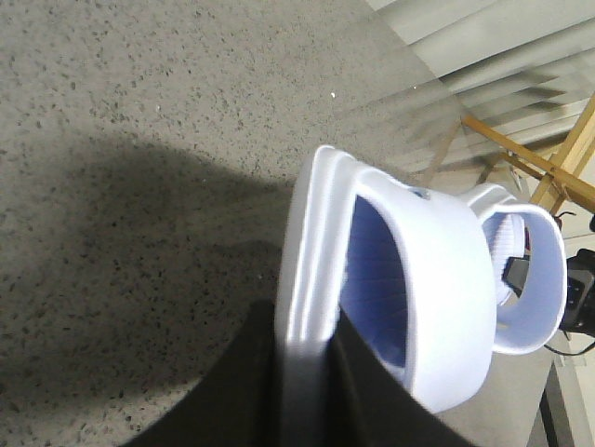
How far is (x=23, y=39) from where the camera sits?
0.172m

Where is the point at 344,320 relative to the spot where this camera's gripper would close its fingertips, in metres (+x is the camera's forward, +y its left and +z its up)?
(-0.014, -0.011, 0.007)

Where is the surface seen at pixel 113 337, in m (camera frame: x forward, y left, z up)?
(0.176, 0.070, -0.050)

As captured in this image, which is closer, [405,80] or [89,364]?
[89,364]

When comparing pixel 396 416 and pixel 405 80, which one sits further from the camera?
pixel 405 80

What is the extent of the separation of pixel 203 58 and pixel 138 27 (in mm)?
44

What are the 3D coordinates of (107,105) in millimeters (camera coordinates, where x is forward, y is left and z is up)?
(198, 82, 43)

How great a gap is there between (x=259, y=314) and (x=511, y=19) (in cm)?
70.2

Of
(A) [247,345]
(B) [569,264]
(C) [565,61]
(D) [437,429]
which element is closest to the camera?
(D) [437,429]

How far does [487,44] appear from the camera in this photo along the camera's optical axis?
0.721 metres

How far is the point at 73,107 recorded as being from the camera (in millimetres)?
184

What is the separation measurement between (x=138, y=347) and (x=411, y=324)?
0.374ft

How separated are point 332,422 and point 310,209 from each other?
0.047 metres

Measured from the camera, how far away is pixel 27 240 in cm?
15.7

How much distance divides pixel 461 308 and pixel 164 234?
130 mm

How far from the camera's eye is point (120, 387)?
17.4 cm

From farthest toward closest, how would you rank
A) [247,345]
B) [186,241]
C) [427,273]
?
1. [186,241]
2. [427,273]
3. [247,345]

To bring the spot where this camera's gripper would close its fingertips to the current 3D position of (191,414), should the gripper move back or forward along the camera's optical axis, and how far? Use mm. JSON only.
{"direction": "back", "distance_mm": 50}

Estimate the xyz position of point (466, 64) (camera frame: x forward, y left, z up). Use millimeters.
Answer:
(779, -283, 236)

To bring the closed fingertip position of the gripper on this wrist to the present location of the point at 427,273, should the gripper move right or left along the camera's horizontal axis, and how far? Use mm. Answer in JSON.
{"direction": "right", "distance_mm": 36}

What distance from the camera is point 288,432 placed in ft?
0.295

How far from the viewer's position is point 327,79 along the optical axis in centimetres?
40.6

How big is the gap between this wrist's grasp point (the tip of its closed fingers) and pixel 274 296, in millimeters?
150

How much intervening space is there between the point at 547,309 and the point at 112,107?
0.891ft

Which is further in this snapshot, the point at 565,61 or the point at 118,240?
the point at 565,61

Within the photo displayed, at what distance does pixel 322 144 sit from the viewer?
36.6 cm

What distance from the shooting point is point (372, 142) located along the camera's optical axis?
468 mm
